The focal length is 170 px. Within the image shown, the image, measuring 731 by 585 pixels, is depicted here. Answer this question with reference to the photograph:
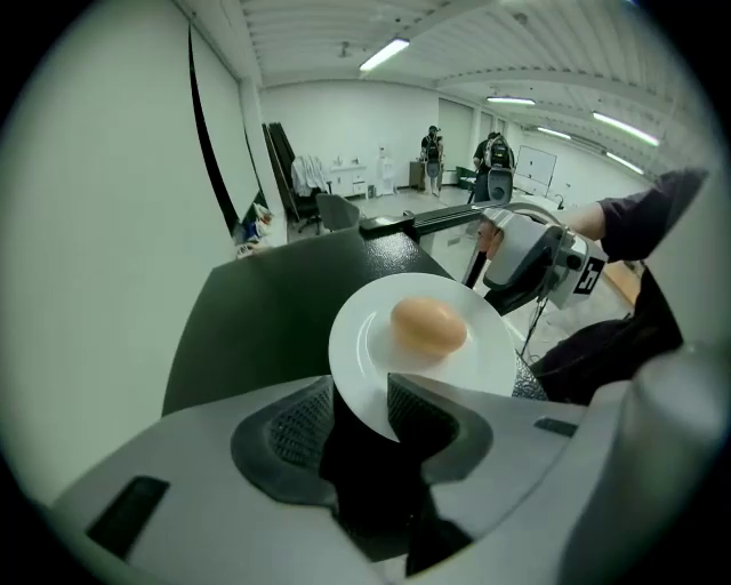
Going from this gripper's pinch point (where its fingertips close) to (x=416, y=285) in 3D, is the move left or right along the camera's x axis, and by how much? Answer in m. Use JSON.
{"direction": "right", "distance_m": 0.051}

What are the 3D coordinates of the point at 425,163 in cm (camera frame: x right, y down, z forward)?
(160.2, -338.4, 386.0)

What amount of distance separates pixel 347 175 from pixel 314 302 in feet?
14.13

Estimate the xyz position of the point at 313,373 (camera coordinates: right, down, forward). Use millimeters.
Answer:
(-46, 74, 142)

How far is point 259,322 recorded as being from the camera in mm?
182

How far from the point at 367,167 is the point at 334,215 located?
316.1 centimetres

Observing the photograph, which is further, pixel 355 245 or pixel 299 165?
pixel 299 165

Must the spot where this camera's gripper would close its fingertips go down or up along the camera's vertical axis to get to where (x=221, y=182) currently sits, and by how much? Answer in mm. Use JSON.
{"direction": "up", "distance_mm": 916}

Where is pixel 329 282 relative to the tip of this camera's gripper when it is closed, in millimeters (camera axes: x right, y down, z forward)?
(-54, -63, 109)

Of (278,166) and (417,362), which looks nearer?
(417,362)

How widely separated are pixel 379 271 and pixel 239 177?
85.95 inches

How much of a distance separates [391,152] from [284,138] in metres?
2.69

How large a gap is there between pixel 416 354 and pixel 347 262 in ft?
0.52

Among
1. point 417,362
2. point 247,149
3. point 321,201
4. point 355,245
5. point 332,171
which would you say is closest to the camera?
point 417,362

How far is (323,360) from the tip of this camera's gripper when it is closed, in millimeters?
62

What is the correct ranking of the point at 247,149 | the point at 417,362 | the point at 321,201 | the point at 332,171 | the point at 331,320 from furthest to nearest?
the point at 332,171 > the point at 247,149 > the point at 321,201 > the point at 331,320 > the point at 417,362

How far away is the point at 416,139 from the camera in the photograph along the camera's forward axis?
12.042 ft

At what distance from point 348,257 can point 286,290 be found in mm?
102

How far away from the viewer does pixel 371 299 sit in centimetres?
18.2

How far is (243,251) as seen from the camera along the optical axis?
3.750 ft

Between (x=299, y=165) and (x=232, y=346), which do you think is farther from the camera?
(x=299, y=165)

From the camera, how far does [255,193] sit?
2.04 metres

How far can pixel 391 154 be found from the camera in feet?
12.32

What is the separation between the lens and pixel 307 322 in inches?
7.06

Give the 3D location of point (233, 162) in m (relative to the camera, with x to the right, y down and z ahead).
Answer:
(-1.371, -1.333, 1.283)

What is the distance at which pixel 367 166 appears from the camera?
375.2 cm

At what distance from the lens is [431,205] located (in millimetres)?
3675
